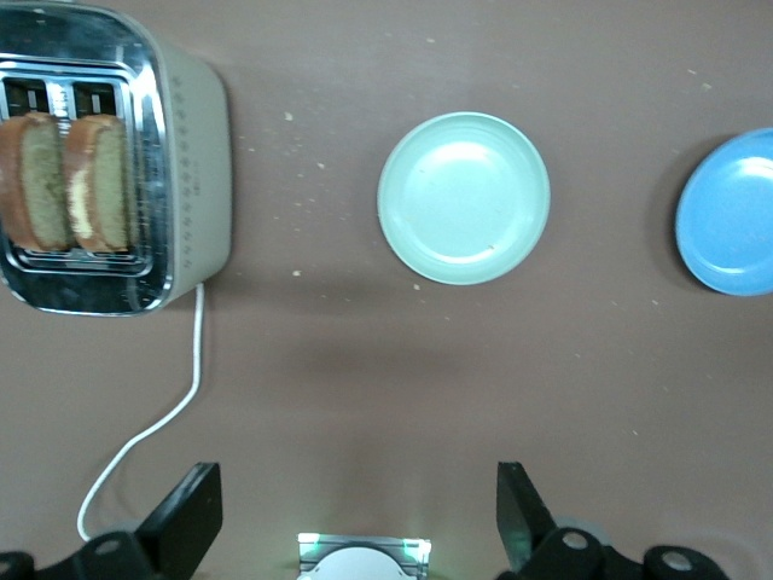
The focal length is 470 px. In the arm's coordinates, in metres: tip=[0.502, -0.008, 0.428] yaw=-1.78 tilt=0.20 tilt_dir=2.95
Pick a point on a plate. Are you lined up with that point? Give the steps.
Plate: pixel (463, 187)
Going straight down, the gripper lands at: (379, 245)
Gap right in the image: about 0.101 m
Gap up in the image: about 0.067 m
Image right, in the arm's axes = (cos(yaw), sin(yaw)) = (cos(-1.78), sin(-1.78)) = (-0.208, -0.978)
Image up, in the arm's axes = (-sin(yaw), cos(yaw)) = (0.978, -0.208)
Move = gap right * image right + gap up * image up = 0.101 * (-0.208, -0.978) + 0.067 * (0.978, -0.208) = (0.045, -0.113) m
New position = tip + move = (0.502, -0.008) + (0.045, -0.113) = (0.547, -0.121) m
Distance to move = sqrt(0.045^2 + (-0.113)^2) = 0.122 m
Lined up (within 0.02 m)? 0.122 >= 0.02, so no
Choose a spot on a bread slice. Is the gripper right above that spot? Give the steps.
Bread slice: pixel (33, 206)
Going straight down, the gripper lands at: (379, 245)
Gap right in the image: about -0.255 m
Gap up in the image: about 0.077 m
Image right, in the arm's axes = (cos(yaw), sin(yaw)) = (cos(-1.78), sin(-1.78)) = (-0.208, -0.978)
Image up, in the arm's axes = (-sin(yaw), cos(yaw)) = (0.978, -0.208)
Move = gap right * image right + gap up * image up = -0.255 * (-0.208, -0.978) + 0.077 * (0.978, -0.208) = (0.128, 0.233) m
New position = tip + move = (0.502, -0.008) + (0.128, 0.233) = (0.630, 0.225) m
Distance to move = sqrt(0.128^2 + 0.233^2) = 0.266 m
Lined up (within 0.02 m)? 0.266 >= 0.02, so no
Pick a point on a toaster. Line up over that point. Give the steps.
Toaster: pixel (76, 61)
Going straight down, the gripper lands at: (379, 245)
Gap right in the image: about -0.225 m
Gap up in the image: about 0.181 m
Image right, in the arm's axes = (cos(yaw), sin(yaw)) = (cos(-1.78), sin(-1.78)) = (-0.208, -0.978)
Image up, in the arm's axes = (-sin(yaw), cos(yaw)) = (0.978, -0.208)
Move = gap right * image right + gap up * image up = -0.225 * (-0.208, -0.978) + 0.181 * (0.978, -0.208) = (0.224, 0.182) m
New position = tip + move = (0.502, -0.008) + (0.224, 0.182) = (0.726, 0.174) m
Distance to move = sqrt(0.224^2 + 0.182^2) = 0.289 m
Lined up to begin with (within 0.02 m)? 0.289 >= 0.02, so no
